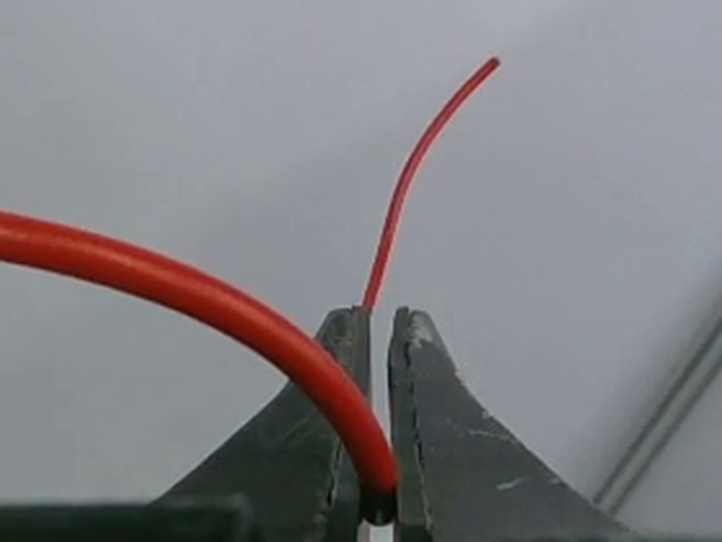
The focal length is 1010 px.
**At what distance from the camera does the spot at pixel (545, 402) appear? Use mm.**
929

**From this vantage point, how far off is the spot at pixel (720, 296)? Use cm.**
96.4

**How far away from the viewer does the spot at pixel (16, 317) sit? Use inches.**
22.2

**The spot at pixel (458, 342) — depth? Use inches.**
31.3

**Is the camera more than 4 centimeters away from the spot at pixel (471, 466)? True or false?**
true

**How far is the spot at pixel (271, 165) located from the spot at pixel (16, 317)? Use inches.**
6.5

